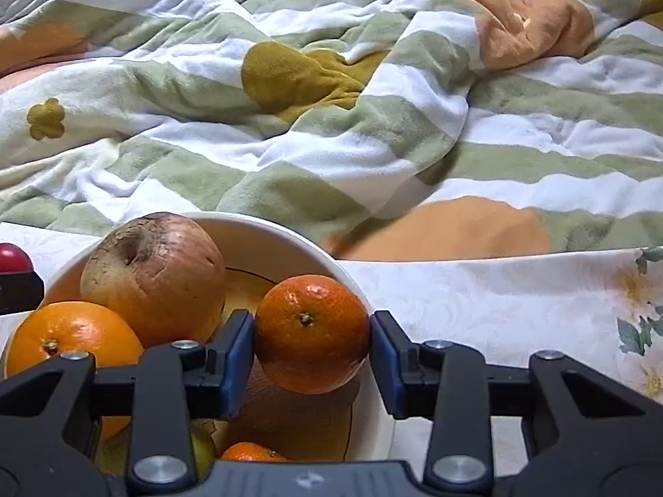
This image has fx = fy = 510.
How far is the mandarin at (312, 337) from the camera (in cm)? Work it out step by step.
Actual size ≈ 3.3 cm
Opposite edges: (312, 274), (312, 395)
Size in pixels = 395 - 274 = 121 px
Distance = focal length * actual size / size in pixels = 510 * 3.3 / 121 = 13.9 cm
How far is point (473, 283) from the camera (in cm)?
27.3
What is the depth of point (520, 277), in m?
0.268
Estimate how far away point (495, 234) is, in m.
0.432
